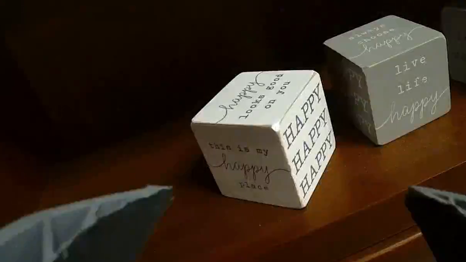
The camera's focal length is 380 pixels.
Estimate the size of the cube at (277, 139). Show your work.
True span ≈ 11.0 cm
Edges: (198, 143), (334, 137)
Span in pixels = √((334 − 198)² + (143 − 137)²) = 136 px
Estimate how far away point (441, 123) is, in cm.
31.6
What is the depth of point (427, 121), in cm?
32.0
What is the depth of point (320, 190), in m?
0.286
